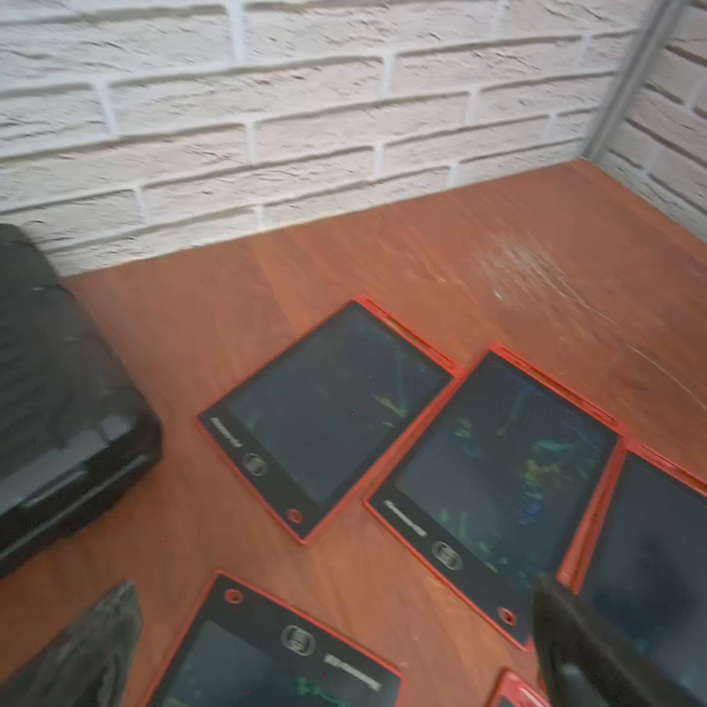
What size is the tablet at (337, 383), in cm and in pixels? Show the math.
Actual span: about 21.3 cm
Endpoints: (249, 484), (394, 319)
Span in the image = sqrt((394 - 249)^2 + (484 - 319)^2) = 220 px
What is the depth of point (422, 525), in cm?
30.7
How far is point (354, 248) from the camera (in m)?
0.492
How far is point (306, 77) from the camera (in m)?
0.435
